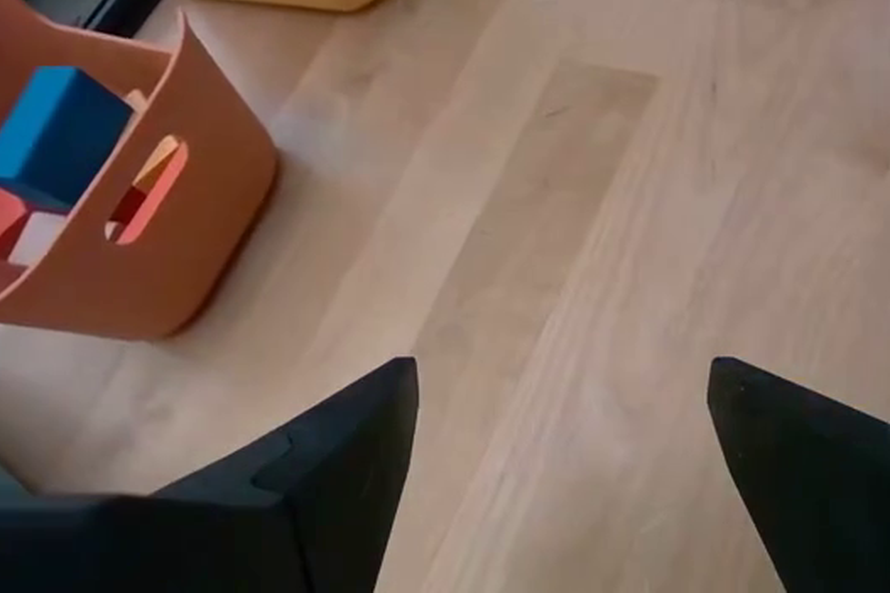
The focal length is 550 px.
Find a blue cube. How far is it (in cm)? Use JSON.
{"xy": [59, 130], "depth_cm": 24.7}
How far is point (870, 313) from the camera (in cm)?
17.9
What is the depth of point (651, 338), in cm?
19.6
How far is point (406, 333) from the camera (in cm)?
22.3
